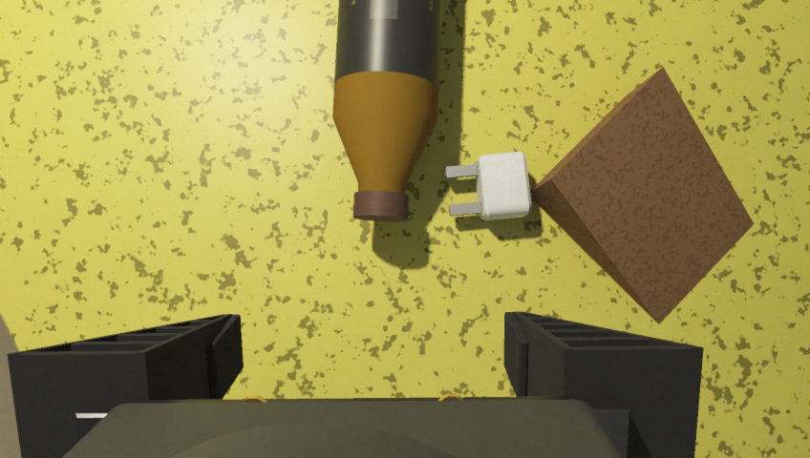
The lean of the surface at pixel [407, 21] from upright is 71 deg.
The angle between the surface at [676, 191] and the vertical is 65 deg.
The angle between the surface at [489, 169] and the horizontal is 2 deg.
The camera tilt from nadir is 6 deg.
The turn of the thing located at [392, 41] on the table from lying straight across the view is 88 deg.
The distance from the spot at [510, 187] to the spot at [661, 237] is 9 centimetres.
